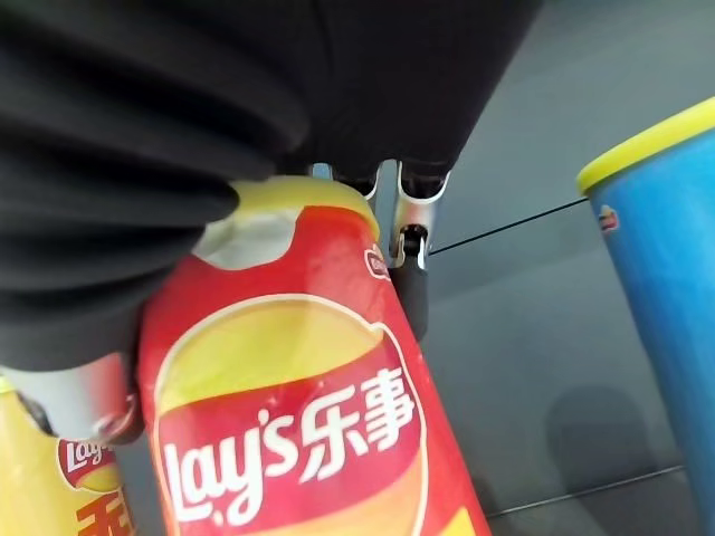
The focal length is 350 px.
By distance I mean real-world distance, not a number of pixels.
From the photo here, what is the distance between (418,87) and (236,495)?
0.08 meters

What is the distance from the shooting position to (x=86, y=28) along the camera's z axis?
0.125 ft

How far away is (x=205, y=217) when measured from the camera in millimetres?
63

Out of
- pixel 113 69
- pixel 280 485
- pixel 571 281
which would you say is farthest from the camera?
pixel 571 281

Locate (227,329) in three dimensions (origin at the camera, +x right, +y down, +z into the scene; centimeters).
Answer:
(-2.3, 0.9, 7.1)

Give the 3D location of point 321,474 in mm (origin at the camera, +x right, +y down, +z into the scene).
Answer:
(-4, 35, 65)

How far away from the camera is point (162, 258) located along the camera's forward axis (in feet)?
0.20

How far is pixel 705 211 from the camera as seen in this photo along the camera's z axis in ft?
0.36

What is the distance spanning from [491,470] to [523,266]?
0.519 ft

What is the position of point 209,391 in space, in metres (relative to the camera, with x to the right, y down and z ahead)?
(-0.025, 0.020, 0.067)

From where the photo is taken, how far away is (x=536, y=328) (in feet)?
0.87

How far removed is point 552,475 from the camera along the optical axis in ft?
0.85

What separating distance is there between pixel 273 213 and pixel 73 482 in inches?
5.44

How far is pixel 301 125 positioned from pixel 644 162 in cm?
12.7

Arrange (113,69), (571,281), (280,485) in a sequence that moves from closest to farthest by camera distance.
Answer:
(113,69) < (280,485) < (571,281)

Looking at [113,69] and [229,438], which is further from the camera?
[229,438]

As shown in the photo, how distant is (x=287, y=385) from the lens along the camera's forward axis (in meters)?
0.07

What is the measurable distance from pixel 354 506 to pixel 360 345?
2.9 cm

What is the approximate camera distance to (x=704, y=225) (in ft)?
0.36

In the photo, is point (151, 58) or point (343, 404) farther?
point (343, 404)

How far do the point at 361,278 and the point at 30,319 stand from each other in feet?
0.19

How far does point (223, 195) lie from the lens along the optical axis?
64 mm

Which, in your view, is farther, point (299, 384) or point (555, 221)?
point (555, 221)
